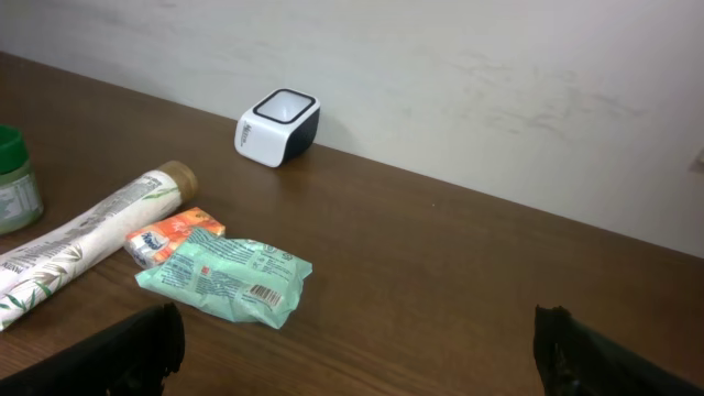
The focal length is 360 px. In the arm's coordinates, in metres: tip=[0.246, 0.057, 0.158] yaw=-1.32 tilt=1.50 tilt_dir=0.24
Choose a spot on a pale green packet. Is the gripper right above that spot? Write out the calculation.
Pale green packet: pixel (233, 276)
Spot straight below the gripper: below the picture
Offset right in the picture: about -0.072 m
Offset up in the picture: about 0.156 m
Picture right, in the arm's axes = (cos(yaw), sin(yaw)) = (cos(-1.32), sin(-1.32)) = (0.248, -0.969)
Picture up, in the arm's axes = (-sin(yaw), cos(yaw)) = (0.969, 0.248)
Move = offset right * picture right + offset up * picture up = -0.072 * (0.248, -0.969) + 0.156 * (0.969, 0.248) = (0.133, 0.108) m
Target = tip + move = (0.246, 0.057) + (0.133, 0.108) = (0.379, 0.165) m
Distance to move = sqrt(0.133^2 + 0.108^2) = 0.171 m
Lined up (within 0.02 m)? 0.171 >= 0.02, so no
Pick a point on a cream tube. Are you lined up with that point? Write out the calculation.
Cream tube: pixel (50, 260)
Spot straight below the gripper: below the picture
Offset right in the picture: about -0.210 m
Offset up in the picture: about 0.147 m
Picture right, in the arm's axes = (cos(yaw), sin(yaw)) = (cos(-1.32), sin(-1.32)) = (0.248, -0.969)
Picture up, in the arm's axes = (-sin(yaw), cos(yaw)) = (0.969, 0.248)
Move = offset right * picture right + offset up * picture up = -0.210 * (0.248, -0.969) + 0.147 * (0.969, 0.248) = (0.090, 0.240) m
Target = tip + move = (0.246, 0.057) + (0.090, 0.240) = (0.336, 0.297) m
Distance to move = sqrt(0.090^2 + 0.240^2) = 0.256 m
Lined up (within 0.02 m)? 0.256 >= 0.02, so no
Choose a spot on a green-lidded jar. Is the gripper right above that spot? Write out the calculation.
Green-lidded jar: pixel (20, 201)
Spot straight below the gripper: below the picture
Offset right in the picture: about -0.279 m
Offset up in the picture: about 0.209 m
Picture right, in the arm's axes = (cos(yaw), sin(yaw)) = (cos(-1.32), sin(-1.32)) = (0.248, -0.969)
Picture up, in the arm's axes = (-sin(yaw), cos(yaw)) = (0.969, 0.248)
Move = offset right * picture right + offset up * picture up = -0.279 * (0.248, -0.969) + 0.209 * (0.969, 0.248) = (0.133, 0.322) m
Target = tip + move = (0.246, 0.057) + (0.133, 0.322) = (0.379, 0.379) m
Distance to move = sqrt(0.133^2 + 0.322^2) = 0.348 m
Lined up (within 0.02 m)? 0.348 >= 0.02, so no
